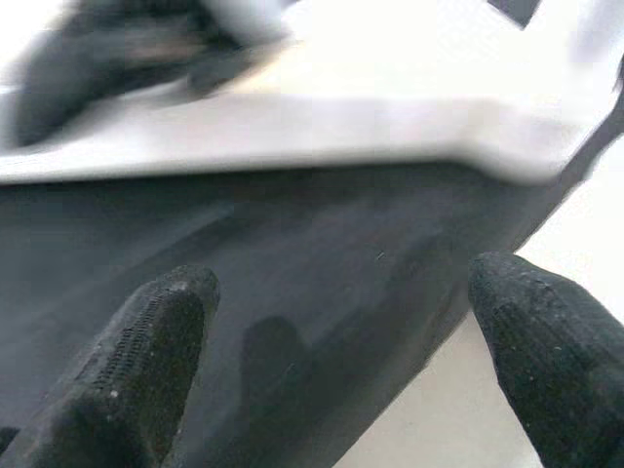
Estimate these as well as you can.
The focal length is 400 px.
- point [383, 238] z-depth: 0.22 meters
- greater camera distance (point [307, 368], point [194, 278]): Point [307, 368]
- point [307, 368] → point [343, 340] length: 0.02 meters
- camera-to-point [131, 301] distance: 0.08 meters
